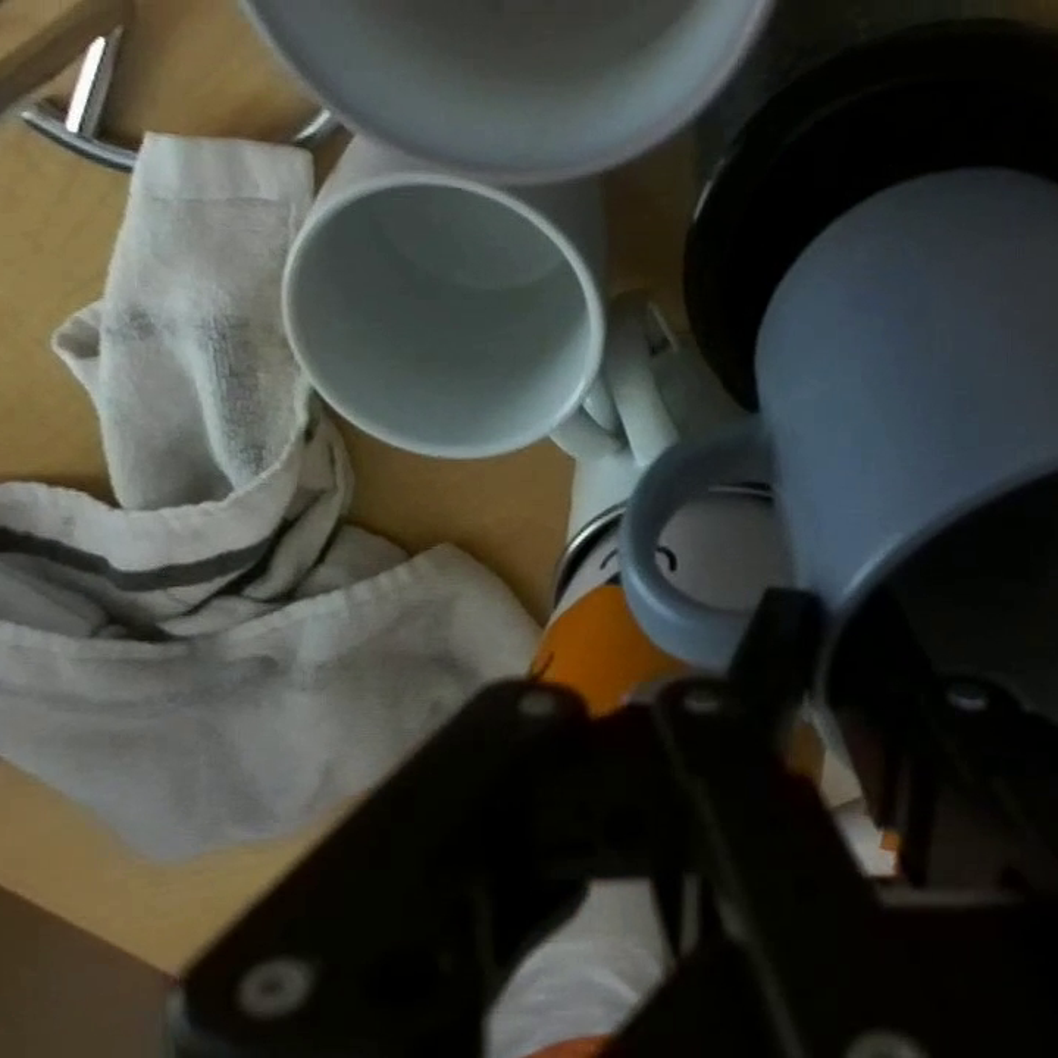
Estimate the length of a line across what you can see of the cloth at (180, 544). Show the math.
Actual span ≈ 20.2 cm
Opposite edges: (70, 318), (312, 817)
Apparent span = √((312 - 70)² + (817 - 318)²) = 555 px
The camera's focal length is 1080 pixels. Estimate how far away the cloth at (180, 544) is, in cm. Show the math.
Depth = focal length × actual span / apparent span = 1080 × 20.2 / 555 = 39.3 cm
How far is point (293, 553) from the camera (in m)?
0.39
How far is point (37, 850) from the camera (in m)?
0.57
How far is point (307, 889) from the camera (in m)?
0.09
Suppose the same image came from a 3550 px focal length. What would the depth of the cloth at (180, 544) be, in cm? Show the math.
Depth = focal length × actual span / apparent span = 3550 × 20.2 / 555 = 129.2 cm
